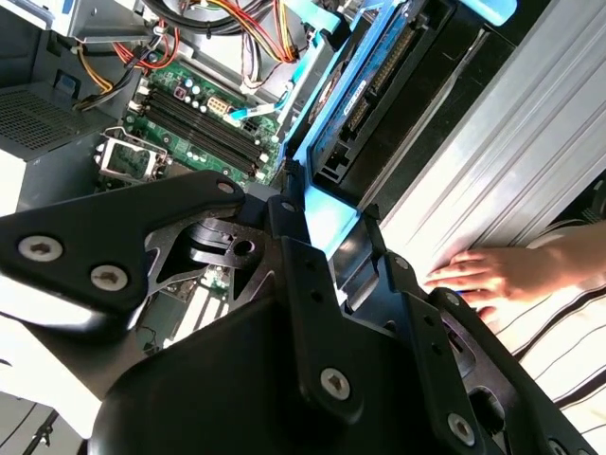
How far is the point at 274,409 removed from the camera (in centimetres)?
6.2

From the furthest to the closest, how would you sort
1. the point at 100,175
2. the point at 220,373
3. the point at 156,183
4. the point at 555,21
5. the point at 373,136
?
the point at 100,175 → the point at 555,21 → the point at 373,136 → the point at 156,183 → the point at 220,373

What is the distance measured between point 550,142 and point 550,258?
0.147 meters

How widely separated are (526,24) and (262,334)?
0.248m

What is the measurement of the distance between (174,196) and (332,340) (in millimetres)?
53

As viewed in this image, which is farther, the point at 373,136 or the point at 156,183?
the point at 373,136

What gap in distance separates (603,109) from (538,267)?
0.629 ft

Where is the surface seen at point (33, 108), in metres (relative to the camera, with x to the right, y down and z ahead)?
(-0.256, -0.112, 0.354)

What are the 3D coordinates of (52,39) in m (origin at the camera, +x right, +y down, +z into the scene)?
(-0.256, -0.191, 0.381)

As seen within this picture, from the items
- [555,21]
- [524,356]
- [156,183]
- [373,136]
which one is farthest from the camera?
[524,356]

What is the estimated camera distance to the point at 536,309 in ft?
1.988

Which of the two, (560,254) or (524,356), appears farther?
(524,356)

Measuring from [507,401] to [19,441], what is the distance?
5.241 ft

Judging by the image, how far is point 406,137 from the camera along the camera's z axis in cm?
14.4

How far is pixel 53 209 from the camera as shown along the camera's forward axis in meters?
0.072

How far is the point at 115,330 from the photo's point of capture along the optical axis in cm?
6.4

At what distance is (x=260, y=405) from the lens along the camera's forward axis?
6.1 cm

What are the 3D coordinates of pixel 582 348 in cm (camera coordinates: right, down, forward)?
(41.0, 17.9, 54.0)

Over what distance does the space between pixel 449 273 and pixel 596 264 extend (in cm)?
19.0

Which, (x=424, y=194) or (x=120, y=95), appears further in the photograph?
(x=424, y=194)

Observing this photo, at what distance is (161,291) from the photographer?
465 millimetres

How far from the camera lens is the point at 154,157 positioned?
1.390 feet

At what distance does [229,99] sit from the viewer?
0.400 metres
